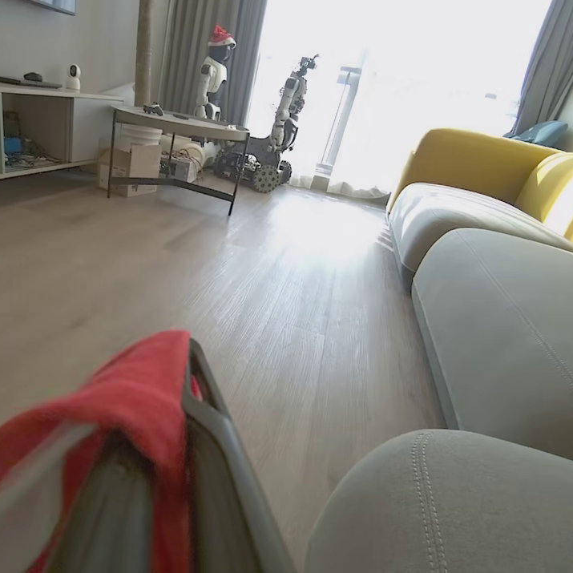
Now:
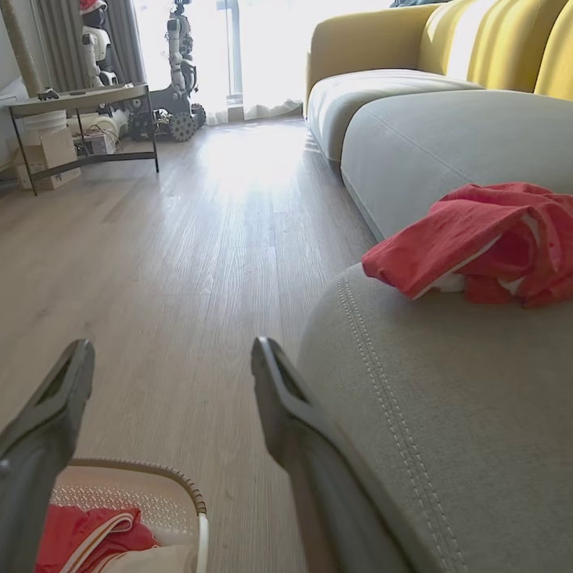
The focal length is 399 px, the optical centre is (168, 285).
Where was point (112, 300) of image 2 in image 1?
[148, 335]
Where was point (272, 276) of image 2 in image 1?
[314, 370]
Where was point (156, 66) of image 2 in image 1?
[260, 114]
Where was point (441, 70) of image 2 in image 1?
[539, 216]
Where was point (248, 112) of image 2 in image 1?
[332, 186]
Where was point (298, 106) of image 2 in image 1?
[383, 196]
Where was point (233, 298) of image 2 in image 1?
[269, 378]
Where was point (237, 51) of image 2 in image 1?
[342, 126]
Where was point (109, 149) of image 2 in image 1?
[190, 176]
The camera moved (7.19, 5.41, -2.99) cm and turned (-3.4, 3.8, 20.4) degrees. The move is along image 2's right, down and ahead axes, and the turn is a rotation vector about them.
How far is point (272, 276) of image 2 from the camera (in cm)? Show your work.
In image 1: (314, 370)
Lens distortion: small
Corrected for the turn = (314, 370) rotated by (3.4, -3.8, -20.4) degrees = (300, 295)
Disparity in x = 300 - 272 = 28 px
Pixels from centre = 300 - 168 = 132 px
Depth = (focal length × move right - pixels from centre × move ahead) / disparity = (399 × 7.19 - 132 × (-2.99)) / 28 = (2868.81 - (-394.68)) / 28 = 3263.49 / 28 = 116.6 cm
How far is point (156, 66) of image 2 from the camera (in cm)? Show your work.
In image 1: (260, 114)
Lens distortion: small
Corrected for the turn = (260, 114) rotated by (3.4, -3.8, -20.4) degrees = (165, 70)
Disparity in x = 165 - 156 = 9 px, too small to triangulate
Depth ≈ 355.0 cm
